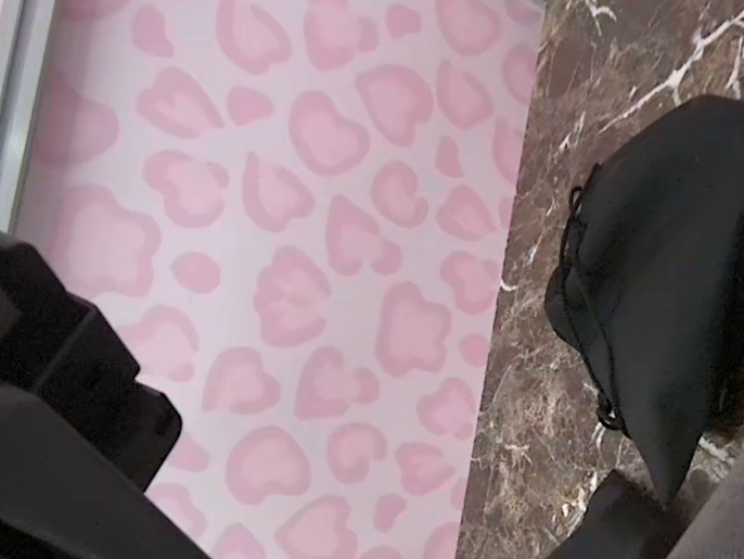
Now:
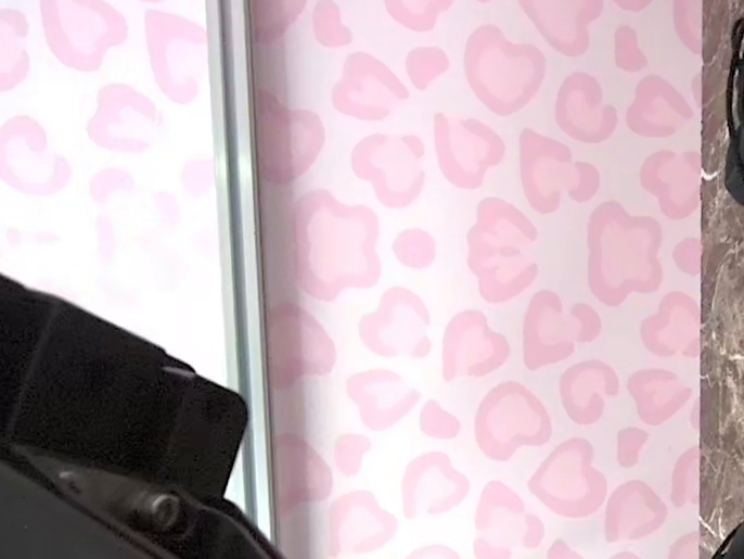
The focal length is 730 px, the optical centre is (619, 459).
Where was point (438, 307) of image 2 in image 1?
[210, 336]
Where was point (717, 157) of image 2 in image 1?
[520, 276]
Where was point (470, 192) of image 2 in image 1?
[269, 235]
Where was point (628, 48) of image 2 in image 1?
[448, 157]
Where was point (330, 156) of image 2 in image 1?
[119, 156]
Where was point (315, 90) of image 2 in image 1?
[117, 87]
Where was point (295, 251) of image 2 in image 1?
[53, 239]
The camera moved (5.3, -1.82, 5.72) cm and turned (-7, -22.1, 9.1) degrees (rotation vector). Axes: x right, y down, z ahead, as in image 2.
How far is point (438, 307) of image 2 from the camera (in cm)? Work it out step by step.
In image 1: (210, 336)
Lens distortion: small, but non-square pixels can throw off triangulation
Depth ≈ 67.6 cm
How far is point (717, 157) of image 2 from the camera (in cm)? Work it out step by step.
In image 1: (520, 276)
Lens distortion: small, but non-square pixels can throw off triangulation
Depth ≈ 58.8 cm
